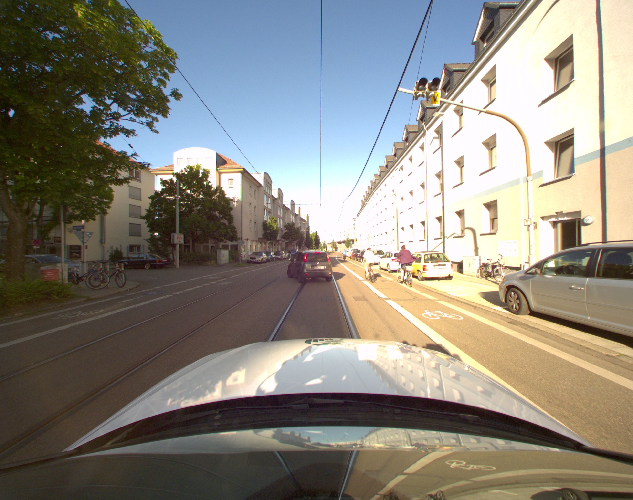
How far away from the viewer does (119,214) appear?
33.1 metres

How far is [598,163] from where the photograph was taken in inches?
274

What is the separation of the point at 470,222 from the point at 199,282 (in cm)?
1449

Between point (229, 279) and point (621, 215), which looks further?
point (229, 279)

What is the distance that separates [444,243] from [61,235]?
18.5 meters

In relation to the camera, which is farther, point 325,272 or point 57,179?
point 325,272

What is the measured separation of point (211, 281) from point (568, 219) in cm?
1498

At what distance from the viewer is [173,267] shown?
895 inches

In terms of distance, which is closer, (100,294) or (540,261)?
(540,261)

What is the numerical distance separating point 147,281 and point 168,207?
14.7m

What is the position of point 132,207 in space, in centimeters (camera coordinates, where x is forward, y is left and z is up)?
(3510, 2798, 605)

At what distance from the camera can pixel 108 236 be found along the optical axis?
31533 mm

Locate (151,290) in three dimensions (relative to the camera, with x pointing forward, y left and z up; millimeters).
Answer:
(9498, 6780, -1643)

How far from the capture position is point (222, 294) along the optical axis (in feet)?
27.0

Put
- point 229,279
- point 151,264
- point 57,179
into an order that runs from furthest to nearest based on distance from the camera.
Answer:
1. point 151,264
2. point 229,279
3. point 57,179

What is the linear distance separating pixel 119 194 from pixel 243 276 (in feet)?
103

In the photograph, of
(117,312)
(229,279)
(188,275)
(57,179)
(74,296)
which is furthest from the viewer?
(188,275)

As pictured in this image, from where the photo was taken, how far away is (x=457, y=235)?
14.4 metres

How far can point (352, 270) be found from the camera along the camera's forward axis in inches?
704

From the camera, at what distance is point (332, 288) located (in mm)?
9477

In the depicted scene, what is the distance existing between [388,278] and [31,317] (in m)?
13.0

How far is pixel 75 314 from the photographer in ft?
19.6

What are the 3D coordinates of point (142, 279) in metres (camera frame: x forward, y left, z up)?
(13.59, 10.25, -1.73)
